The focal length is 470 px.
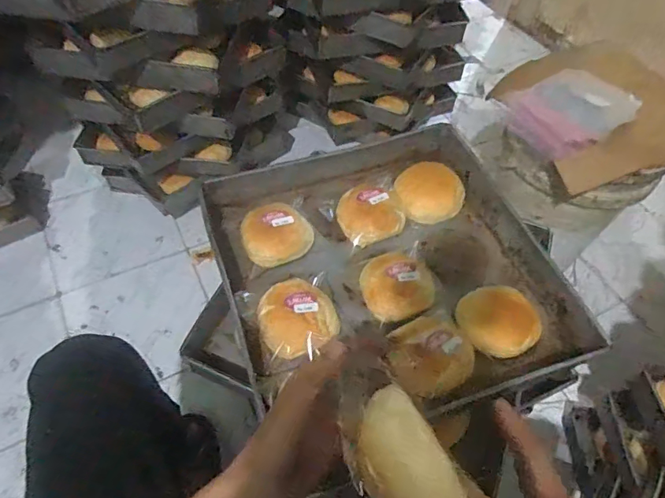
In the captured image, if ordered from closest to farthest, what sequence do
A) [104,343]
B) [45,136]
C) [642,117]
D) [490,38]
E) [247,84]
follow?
[104,343] → [642,117] → [247,84] → [45,136] → [490,38]

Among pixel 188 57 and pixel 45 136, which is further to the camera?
pixel 45 136

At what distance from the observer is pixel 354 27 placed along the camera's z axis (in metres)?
1.070

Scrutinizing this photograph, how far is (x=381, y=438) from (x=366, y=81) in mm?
1048

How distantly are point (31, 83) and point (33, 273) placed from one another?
0.449m

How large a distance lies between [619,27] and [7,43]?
1.652 m

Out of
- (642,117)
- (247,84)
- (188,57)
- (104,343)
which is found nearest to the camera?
(104,343)

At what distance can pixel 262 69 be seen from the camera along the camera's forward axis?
1061mm

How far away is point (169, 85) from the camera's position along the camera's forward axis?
932 millimetres

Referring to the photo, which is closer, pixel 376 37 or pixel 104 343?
pixel 104 343

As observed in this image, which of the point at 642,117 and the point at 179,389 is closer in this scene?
the point at 642,117

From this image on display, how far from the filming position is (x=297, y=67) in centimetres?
130.5

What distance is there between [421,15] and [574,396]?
0.912 metres

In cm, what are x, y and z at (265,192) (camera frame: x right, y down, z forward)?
(-10.2, -8.6, 71.1)

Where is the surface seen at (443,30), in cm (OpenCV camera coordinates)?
(27.4, -54.1, 115.3)

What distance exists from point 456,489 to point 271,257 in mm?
417

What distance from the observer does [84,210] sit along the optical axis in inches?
44.63

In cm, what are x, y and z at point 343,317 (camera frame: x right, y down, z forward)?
(1.4, 9.0, 61.5)

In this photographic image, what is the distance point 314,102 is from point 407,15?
0.360 meters

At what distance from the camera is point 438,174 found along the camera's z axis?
0.682 meters

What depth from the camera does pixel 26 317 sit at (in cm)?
101.5

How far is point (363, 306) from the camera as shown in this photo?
0.611m

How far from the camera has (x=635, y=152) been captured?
2.436 feet
